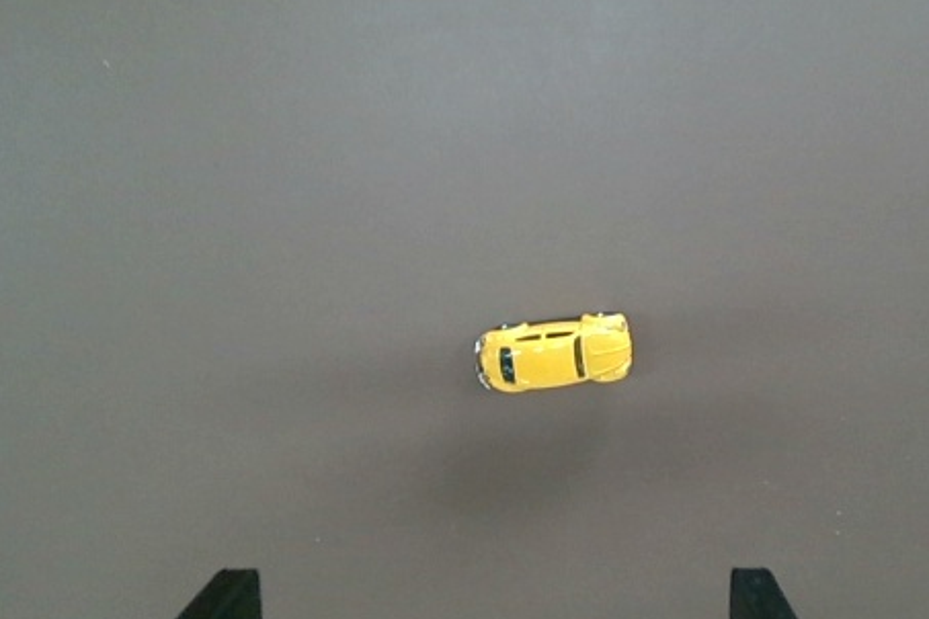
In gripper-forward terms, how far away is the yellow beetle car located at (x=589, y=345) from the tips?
385 mm along the approach axis.

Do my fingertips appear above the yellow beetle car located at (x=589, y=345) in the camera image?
No.

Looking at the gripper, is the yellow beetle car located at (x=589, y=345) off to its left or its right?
Right!

